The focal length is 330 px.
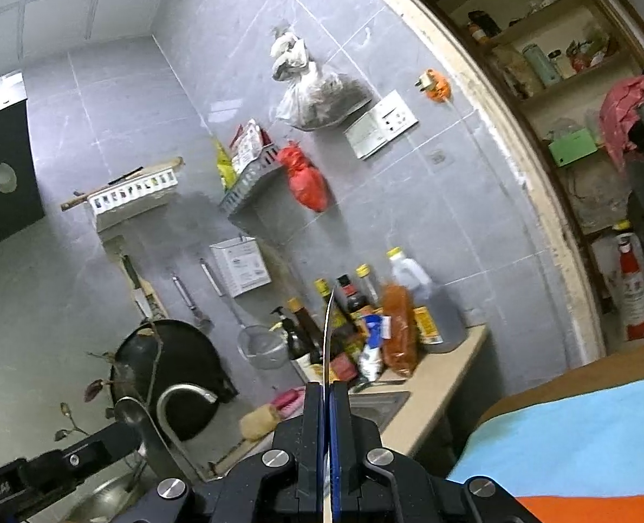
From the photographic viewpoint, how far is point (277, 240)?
1056 mm

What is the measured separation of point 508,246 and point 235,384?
757mm

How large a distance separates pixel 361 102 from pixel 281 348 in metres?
0.67

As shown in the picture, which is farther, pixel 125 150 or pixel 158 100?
pixel 158 100

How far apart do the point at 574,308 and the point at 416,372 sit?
37.8 cm

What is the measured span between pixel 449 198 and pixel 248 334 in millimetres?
638

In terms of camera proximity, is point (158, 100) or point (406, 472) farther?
point (158, 100)

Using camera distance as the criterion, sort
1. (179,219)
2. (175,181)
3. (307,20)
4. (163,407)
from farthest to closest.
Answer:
(179,219)
(175,181)
(307,20)
(163,407)

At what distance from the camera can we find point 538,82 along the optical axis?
4.235 ft

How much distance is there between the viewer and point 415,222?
0.73m

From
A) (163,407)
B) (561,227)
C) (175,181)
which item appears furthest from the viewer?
(175,181)

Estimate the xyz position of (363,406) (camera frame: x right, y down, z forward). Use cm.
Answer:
(9.0, 30.4, 65.5)

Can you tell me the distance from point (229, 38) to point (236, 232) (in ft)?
2.10

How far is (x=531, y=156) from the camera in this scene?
53.2cm

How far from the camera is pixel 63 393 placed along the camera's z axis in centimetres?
56.9

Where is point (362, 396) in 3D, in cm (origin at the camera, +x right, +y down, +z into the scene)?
(9.2, 30.3, 70.9)

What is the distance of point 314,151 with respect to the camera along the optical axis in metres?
0.83

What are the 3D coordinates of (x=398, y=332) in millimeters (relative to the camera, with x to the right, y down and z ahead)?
(167, 150, 697)

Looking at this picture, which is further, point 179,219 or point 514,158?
point 179,219

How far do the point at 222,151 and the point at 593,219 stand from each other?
1801 millimetres

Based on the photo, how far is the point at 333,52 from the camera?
0.67 meters

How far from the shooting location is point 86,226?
2.441ft

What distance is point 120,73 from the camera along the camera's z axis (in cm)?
94.9
